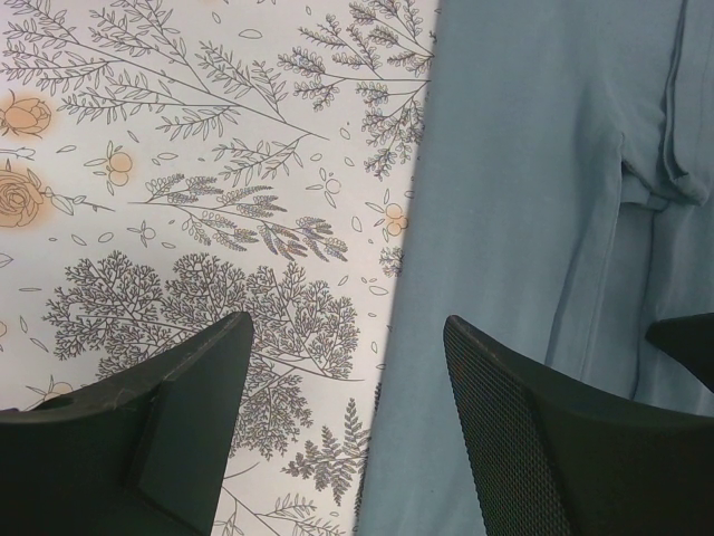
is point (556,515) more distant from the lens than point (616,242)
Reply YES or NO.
NO
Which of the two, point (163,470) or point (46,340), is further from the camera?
That's point (46,340).
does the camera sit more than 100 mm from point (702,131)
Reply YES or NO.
YES
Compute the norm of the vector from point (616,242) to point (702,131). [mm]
Roughly 102 mm.
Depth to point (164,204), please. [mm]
Depth: 218 mm.
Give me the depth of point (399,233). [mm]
Estimated at 247 mm.
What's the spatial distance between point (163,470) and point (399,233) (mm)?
My estimate is 187 mm.
